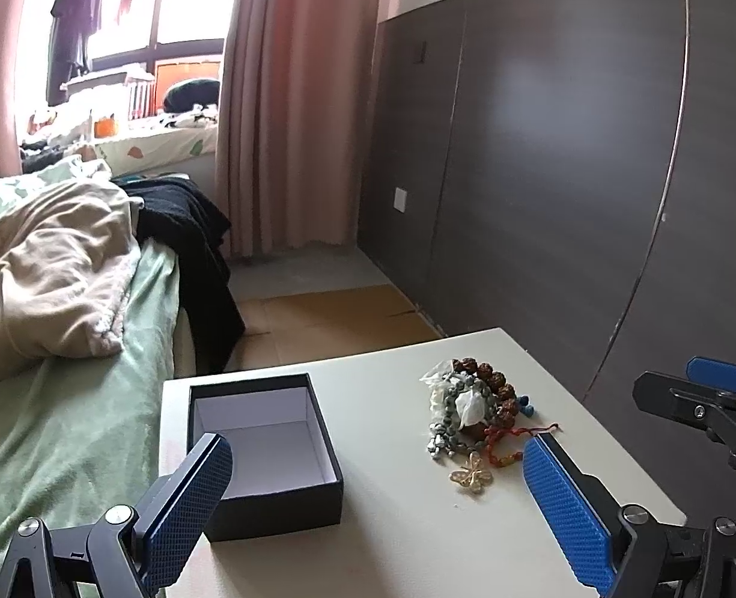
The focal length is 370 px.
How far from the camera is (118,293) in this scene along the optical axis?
0.457 meters

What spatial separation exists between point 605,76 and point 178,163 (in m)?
1.574

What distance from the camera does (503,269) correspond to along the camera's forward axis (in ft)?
3.072

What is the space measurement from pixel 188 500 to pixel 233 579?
0.180m

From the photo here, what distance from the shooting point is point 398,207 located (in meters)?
1.452

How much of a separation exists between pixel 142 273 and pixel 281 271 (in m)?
1.027

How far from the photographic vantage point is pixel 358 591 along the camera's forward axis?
0.614 feet

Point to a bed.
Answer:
(12, 394)

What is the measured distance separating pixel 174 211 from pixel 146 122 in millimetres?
1269

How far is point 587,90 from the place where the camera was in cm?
59.5

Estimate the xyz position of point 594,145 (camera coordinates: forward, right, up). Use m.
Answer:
(0.617, 0.464, 0.331)

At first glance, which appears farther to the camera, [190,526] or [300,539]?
[300,539]

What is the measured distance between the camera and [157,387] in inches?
14.19

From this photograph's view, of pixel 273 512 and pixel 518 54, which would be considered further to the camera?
pixel 518 54

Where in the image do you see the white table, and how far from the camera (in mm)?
(372, 574), 200 mm

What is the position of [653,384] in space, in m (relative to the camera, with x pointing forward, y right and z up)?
(0.121, 0.123, -0.034)

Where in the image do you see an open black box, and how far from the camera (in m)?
(264, 447), 0.289 m

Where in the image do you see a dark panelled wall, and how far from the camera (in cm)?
[583, 152], 64.9 cm

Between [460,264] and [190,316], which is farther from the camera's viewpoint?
[460,264]

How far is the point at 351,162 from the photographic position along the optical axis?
1.587 meters

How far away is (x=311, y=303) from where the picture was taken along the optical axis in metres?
1.376
